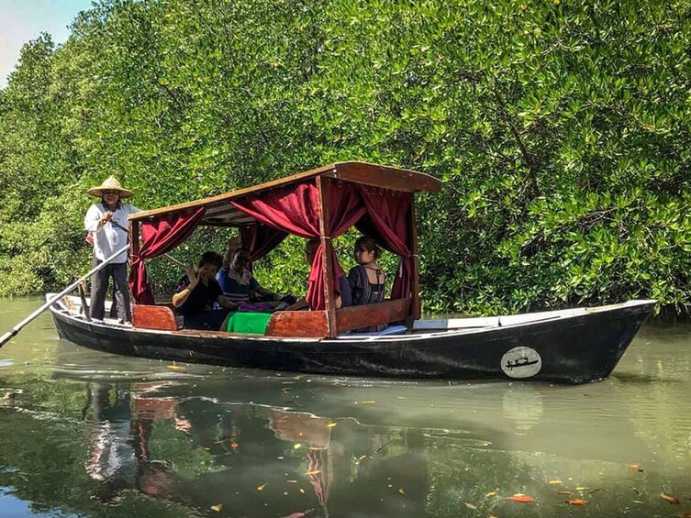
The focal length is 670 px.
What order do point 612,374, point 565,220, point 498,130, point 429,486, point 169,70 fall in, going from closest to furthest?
point 429,486
point 612,374
point 565,220
point 498,130
point 169,70

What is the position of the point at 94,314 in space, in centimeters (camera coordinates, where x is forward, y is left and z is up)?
(943, 353, -79)

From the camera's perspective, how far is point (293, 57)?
12.9 m

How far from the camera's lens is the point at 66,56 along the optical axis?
26.8m

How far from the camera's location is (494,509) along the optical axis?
3405 mm

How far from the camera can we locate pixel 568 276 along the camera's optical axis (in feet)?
29.2

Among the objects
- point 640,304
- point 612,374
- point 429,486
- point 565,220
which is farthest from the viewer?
point 565,220

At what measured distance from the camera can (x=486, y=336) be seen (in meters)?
5.87

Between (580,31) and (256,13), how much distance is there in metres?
6.79

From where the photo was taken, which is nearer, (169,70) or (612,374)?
(612,374)

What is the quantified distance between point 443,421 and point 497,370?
119 centimetres

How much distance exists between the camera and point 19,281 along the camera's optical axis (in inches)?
883

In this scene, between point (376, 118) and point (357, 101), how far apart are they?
60cm

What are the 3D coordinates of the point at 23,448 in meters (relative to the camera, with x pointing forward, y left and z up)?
(4.62, 2.22, -1.31)

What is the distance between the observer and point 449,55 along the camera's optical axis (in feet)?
30.7

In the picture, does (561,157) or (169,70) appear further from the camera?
(169,70)

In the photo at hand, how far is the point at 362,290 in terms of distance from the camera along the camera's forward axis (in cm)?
716

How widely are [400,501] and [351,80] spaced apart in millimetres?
7947

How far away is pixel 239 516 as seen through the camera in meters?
3.37

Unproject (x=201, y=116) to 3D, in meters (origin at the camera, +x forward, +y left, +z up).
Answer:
(12.51, 2.69, 2.66)

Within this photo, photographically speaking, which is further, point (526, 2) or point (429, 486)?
point (526, 2)

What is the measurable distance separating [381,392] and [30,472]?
9.82 ft

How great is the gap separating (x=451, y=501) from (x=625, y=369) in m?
4.02
